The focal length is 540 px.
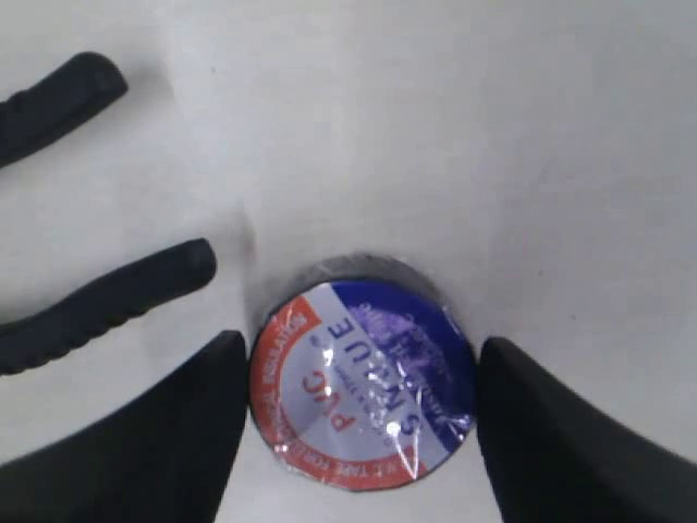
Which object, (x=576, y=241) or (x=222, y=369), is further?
(x=576, y=241)

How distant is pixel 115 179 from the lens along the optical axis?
0.419ft

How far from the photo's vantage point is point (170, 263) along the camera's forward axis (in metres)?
0.114

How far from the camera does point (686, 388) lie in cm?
13.3

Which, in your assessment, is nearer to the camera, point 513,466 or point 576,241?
point 513,466

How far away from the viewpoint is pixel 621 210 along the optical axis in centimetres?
12.4

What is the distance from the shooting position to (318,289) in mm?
114

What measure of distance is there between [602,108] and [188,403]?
0.340 ft

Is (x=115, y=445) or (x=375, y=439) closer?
(x=115, y=445)

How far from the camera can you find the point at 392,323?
116 mm

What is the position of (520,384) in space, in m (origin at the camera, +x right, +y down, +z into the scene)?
(0.030, 0.025, 0.093)

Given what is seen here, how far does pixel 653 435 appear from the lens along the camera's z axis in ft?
0.447

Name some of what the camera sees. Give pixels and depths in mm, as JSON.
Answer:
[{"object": "tape roll", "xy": [366, 376], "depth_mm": 120}]

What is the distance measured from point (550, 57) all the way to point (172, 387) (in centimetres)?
10.1

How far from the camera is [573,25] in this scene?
0.381ft

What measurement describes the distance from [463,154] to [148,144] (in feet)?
0.239

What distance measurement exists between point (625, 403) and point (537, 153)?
2.64 inches

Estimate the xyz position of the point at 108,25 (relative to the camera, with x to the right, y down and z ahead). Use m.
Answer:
(-0.053, -0.048, 0.120)
